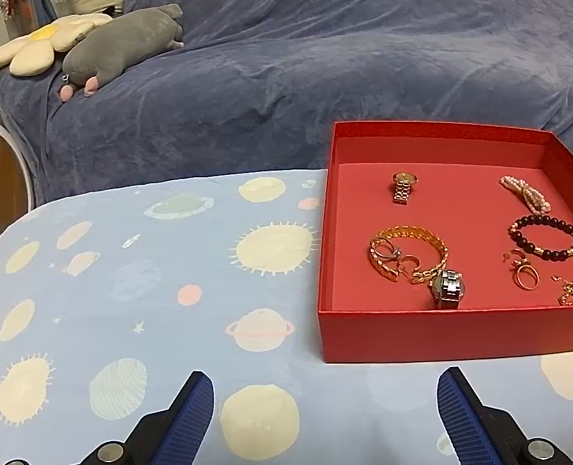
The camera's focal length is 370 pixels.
Tell me which of the sofa at (385,31) and the silver watch at (448,289) is more distant from the lens.
sofa
Ranking the surface at (407,284) and the shallow red box at (493,338) by distance from the camera, which comes out farther?
surface at (407,284)
Which is nearest the camera out of the gold watch at (404,187) and the worktop at (266,455)?
worktop
What depth would a depth sensor at the camera report for the surface at (229,407)? Use millimeters.
195
Can you tell how far the surface at (242,432) is from the camera? Use millimeters.
182
